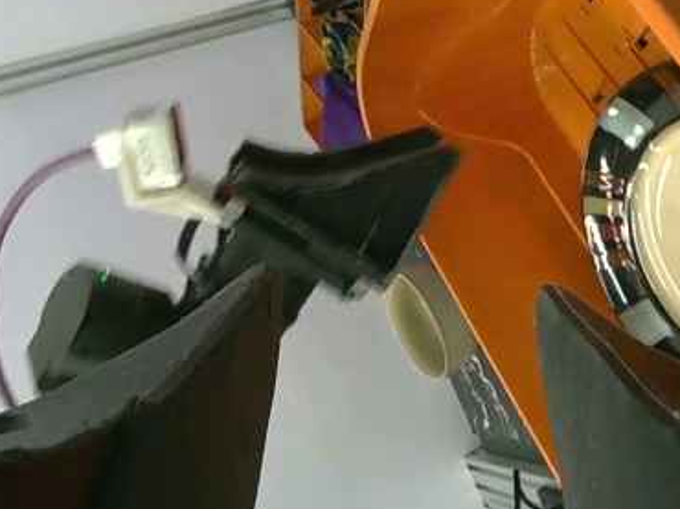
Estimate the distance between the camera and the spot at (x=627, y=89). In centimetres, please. 39.0 cm
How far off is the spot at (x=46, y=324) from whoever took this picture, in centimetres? 39.2 cm
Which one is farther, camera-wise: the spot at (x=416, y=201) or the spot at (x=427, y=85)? the spot at (x=427, y=85)
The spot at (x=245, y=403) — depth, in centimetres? 12.2 cm
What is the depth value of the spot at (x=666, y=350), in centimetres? 45.1 cm
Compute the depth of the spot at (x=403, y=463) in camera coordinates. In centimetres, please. 105.1 cm
